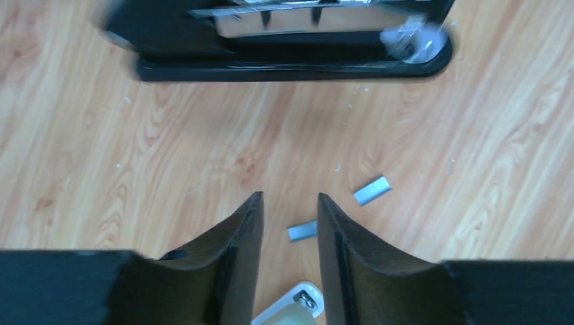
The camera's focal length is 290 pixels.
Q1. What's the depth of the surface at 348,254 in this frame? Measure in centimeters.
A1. 7.6 cm

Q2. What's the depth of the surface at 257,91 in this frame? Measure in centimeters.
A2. 25.6 cm

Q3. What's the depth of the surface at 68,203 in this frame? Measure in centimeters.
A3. 29.8 cm

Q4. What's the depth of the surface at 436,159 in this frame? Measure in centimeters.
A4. 23.1 cm

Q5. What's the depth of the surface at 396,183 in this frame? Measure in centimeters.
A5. 23.8 cm

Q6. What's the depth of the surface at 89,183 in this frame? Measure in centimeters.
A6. 29.2 cm

